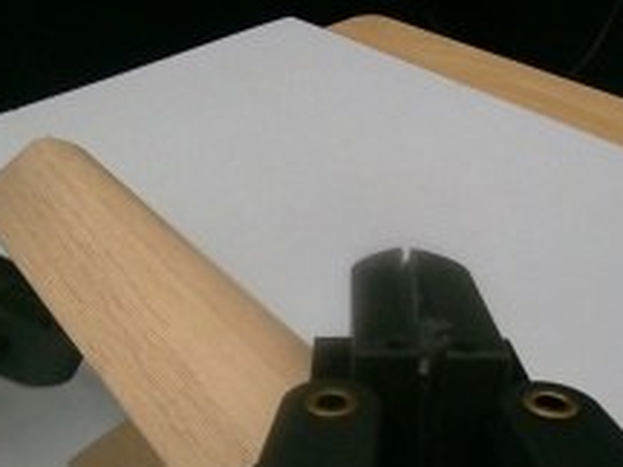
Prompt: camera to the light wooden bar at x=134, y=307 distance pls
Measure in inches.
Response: 4.9

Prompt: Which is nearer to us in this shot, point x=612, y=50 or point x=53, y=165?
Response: point x=53, y=165

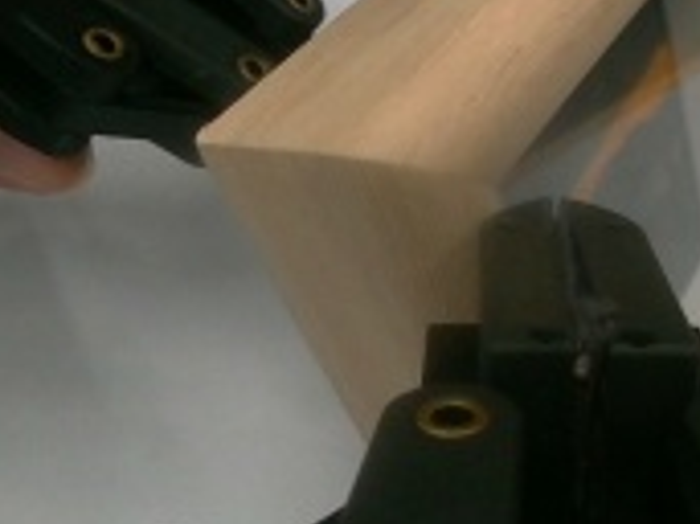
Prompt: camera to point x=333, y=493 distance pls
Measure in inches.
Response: 7.6

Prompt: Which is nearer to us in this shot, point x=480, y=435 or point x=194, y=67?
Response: point x=480, y=435

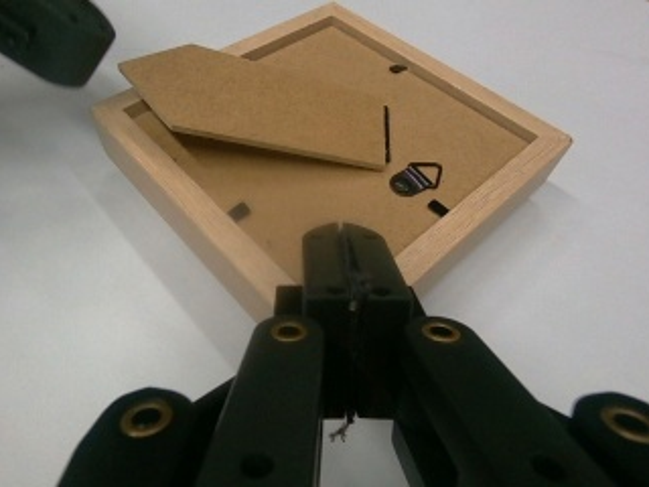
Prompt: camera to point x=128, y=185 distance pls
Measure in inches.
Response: 6.6

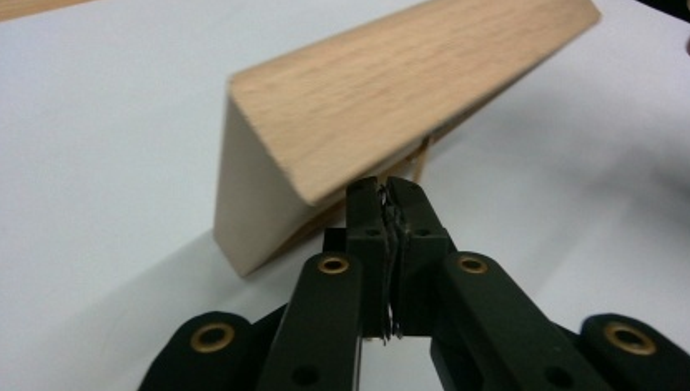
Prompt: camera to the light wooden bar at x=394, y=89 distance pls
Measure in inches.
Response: 3.3

